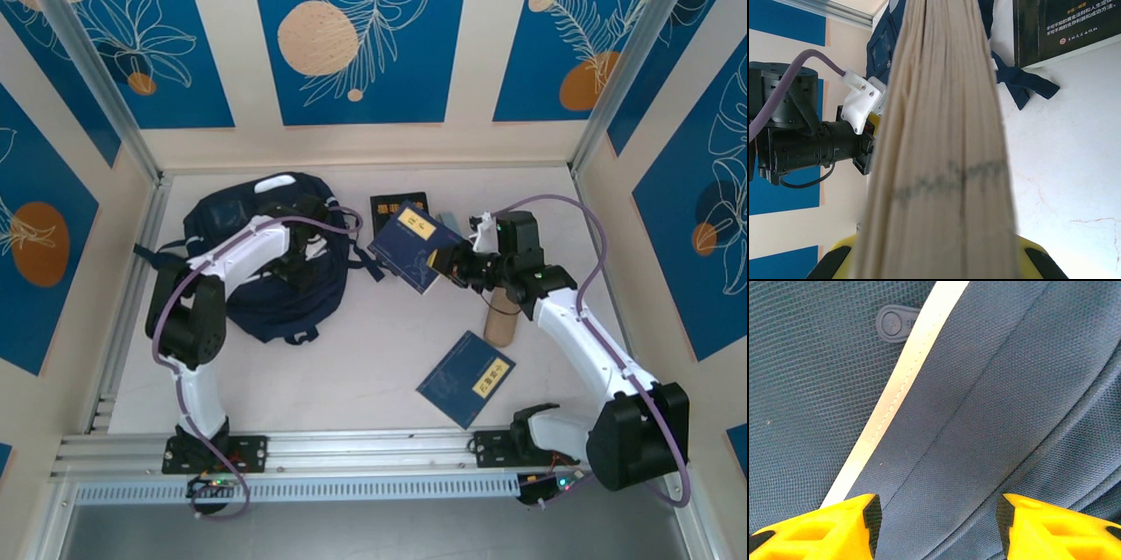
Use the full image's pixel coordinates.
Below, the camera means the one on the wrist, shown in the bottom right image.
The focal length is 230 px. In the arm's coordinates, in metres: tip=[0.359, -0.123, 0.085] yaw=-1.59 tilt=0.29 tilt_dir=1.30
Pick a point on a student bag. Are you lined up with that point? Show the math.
Student bag: at (1010, 397)
Going straight down, the gripper lands at: (948, 481)
Offset right in the picture ~ 0.024 m
Offset up in the picture ~ 0.042 m
Picture right, in the arm's axes = (cos(yaw), sin(yaw)) = (cos(-1.59), sin(-1.59)) = (-0.019, -1.000)
Picture up, in the arm's axes = (-sin(yaw), cos(yaw)) = (1.000, -0.019)
Move = offset right * picture right + offset up * picture up = 0.024 * (-0.019, -1.000) + 0.042 * (1.000, -0.019) = (0.042, -0.025) m
Goal = tip + move = (0.359, -0.123) + (0.042, -0.025) = (0.401, -0.148) m
Length of the move = sqrt(0.042**2 + (-0.025)**2) = 0.049 m
Lined up (within 0.02 m)? 0.049 >= 0.02, so no
